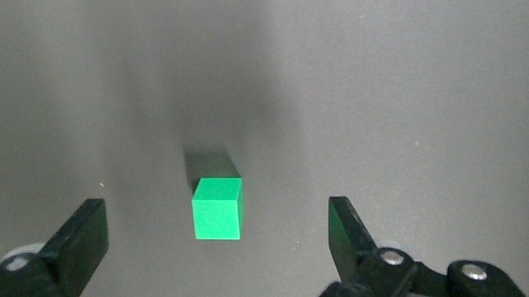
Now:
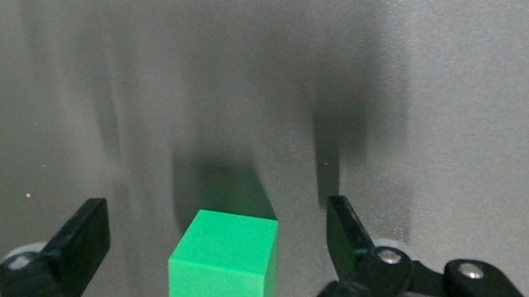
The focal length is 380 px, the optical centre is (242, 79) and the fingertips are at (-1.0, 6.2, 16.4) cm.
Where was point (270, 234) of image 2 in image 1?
[239, 185]
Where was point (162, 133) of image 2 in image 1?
[172, 129]
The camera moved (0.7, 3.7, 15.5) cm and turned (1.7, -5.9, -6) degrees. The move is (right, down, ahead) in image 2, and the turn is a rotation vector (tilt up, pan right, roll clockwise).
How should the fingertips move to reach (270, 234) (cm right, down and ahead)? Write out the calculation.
Match in image 1: (239, 185)
Lens distortion: small, but the shift is too small to rely on once the turn is undone
Depth by eye ≈ 14.9 cm
Right of the camera = (x − centre x) × depth ÷ focal length = (270 − 242) × 14.9 ÷ 380 = 1.1 cm
Down from the camera = (y − centre y) × depth ÷ focal length = (234 − 79) × 14.9 ÷ 380 = 6.1 cm
Offset = (right, down, depth) − fingertips = (1.1, 6.1, 14.9) − (-1.0, 6.2, 16.4) = (2.1, -0.1, -1.5) cm
If I closed now, would that point be between the fingertips? maybe
